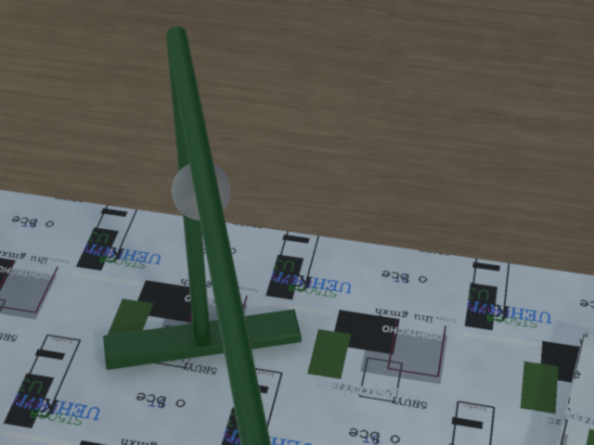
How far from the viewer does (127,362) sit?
37.33 inches

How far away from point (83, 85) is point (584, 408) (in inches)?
64.51

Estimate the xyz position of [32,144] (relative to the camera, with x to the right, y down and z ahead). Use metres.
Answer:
(-0.497, -0.148, 2.216)

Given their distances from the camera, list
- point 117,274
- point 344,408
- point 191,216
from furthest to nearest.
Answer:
point 117,274 > point 344,408 > point 191,216

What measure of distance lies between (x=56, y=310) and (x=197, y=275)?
0.16 m

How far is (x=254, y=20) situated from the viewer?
8.213ft

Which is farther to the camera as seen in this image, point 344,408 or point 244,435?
point 344,408

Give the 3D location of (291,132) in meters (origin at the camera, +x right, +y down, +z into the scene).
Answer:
(-0.010, -0.172, 2.242)

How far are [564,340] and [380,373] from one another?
158 millimetres

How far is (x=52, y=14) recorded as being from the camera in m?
2.52

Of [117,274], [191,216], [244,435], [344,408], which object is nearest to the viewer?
[244,435]

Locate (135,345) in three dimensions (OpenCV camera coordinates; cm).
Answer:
(-13.1, 10.0, 95.5)

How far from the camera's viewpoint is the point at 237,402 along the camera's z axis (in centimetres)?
54.2

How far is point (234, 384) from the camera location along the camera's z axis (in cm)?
55.0

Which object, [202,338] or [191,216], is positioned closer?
[191,216]

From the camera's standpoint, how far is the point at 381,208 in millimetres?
2094

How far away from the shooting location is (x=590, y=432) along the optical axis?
87.8 cm

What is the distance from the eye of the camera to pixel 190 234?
87.3cm

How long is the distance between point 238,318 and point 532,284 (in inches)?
19.73

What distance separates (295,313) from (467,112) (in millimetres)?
1376

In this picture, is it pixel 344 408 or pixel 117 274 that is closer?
pixel 344 408

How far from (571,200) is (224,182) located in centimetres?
152.6

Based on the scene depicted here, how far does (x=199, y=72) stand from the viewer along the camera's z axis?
2.37 metres
